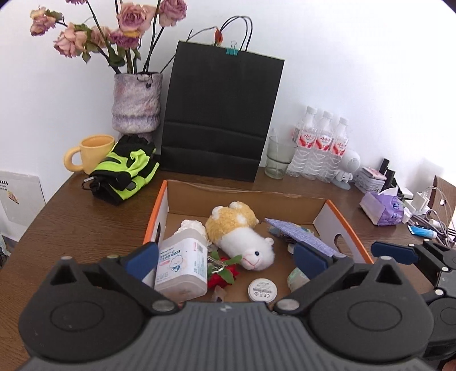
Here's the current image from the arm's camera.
Prompt: Is the plush toy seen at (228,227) too wide to fit in a gripper that opens to 5.4 cm?
Response: yes

Prompt: What should the robot do to move the cardboard box seen at (179,201) to where the plush toy seen at (228,227) is? Give the distances along the camera's left/right, up/down and forward/back. Round it.
Response: 9 cm to the right, 3 cm down, 7 cm back

